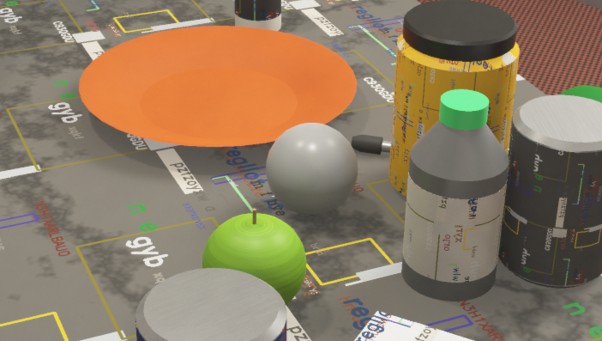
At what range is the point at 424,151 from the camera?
2.462 ft

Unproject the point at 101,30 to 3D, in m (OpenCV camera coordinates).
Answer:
(-0.191, -0.134, 1.151)

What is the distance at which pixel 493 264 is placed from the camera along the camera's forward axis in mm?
783

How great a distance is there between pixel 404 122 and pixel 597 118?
5.78 inches

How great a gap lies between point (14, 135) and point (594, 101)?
46.0cm

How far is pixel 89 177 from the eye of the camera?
91.0 centimetres

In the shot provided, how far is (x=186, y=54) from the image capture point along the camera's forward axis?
3.543 feet

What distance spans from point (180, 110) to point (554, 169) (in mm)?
364

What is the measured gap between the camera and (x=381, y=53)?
1.116m

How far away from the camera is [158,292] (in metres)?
0.597

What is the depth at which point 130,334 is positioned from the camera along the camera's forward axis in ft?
2.443

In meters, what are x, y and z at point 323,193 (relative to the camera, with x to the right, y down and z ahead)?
(0.016, 0.016, 0.833)

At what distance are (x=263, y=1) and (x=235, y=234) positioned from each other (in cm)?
44.0

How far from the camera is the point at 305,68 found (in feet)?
3.464

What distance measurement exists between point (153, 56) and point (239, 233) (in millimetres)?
371

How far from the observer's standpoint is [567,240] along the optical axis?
0.772 metres

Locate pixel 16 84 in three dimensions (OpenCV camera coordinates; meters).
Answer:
(-0.247, -0.075, 1.045)

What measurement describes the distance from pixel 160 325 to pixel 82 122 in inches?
17.43
